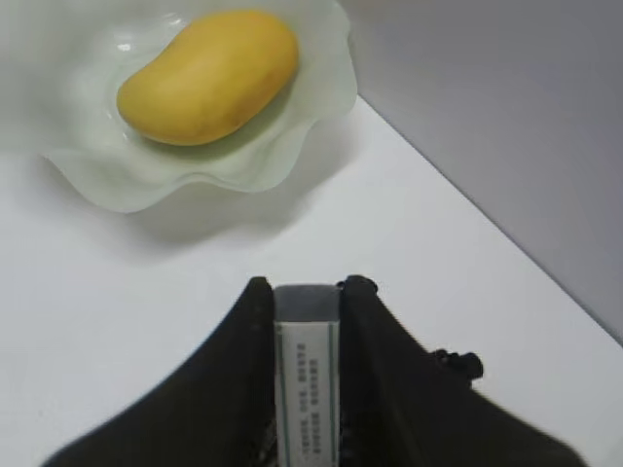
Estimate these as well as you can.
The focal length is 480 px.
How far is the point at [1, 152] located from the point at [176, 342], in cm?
They're about 15.2 centimetres apart.
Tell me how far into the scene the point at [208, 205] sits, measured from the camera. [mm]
I'd say 282 millimetres.
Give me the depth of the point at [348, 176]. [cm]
30.7 centimetres or so.
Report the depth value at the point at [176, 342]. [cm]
It's roughly 24.4 centimetres from the lens.
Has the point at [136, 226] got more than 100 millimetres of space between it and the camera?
yes
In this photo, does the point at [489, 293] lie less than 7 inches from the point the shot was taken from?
no
